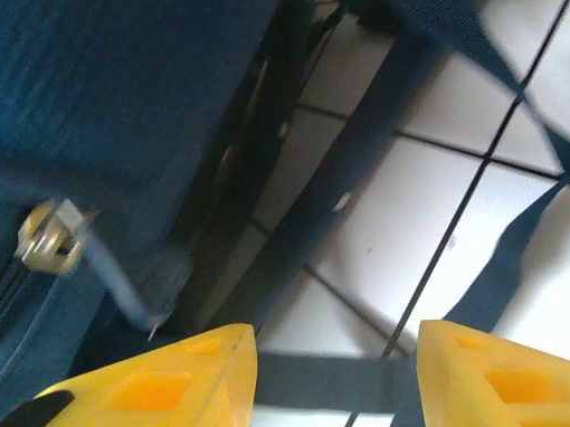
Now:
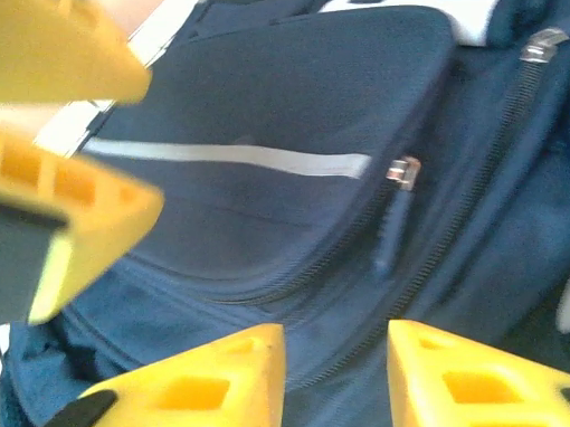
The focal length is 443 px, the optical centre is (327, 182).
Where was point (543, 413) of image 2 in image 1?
on the gripper
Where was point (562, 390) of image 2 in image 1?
on the gripper
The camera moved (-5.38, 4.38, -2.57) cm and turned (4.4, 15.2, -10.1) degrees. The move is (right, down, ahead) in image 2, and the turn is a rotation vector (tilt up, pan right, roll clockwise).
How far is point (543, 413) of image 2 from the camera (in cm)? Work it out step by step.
Same point in image 1: it moves with the camera, so can't triangulate
Estimated depth ≈ 5.7 cm
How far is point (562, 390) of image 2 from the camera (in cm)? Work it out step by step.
Same point in image 1: it moves with the camera, so can't triangulate
Estimated depth ≈ 6.2 cm
